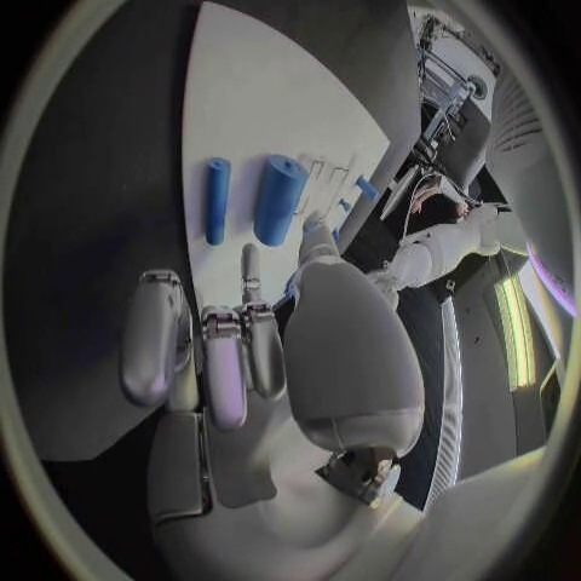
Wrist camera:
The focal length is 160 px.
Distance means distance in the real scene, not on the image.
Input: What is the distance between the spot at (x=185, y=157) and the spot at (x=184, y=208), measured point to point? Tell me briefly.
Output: Roughly 2.9 cm in a straight line.
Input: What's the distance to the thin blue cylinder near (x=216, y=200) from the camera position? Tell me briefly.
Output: 8.5 cm, roughly.
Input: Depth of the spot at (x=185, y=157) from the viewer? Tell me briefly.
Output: I'd say 7.0 cm.
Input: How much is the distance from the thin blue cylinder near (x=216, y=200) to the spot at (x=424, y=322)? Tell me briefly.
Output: 266.3 cm
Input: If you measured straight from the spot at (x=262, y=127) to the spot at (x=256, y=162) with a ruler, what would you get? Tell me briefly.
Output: roughly 2.3 cm
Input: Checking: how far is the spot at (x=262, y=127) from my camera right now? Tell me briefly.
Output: The camera is 9.1 cm from the spot at (x=262, y=127).
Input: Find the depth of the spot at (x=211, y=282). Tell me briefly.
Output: It's 16.3 cm away.
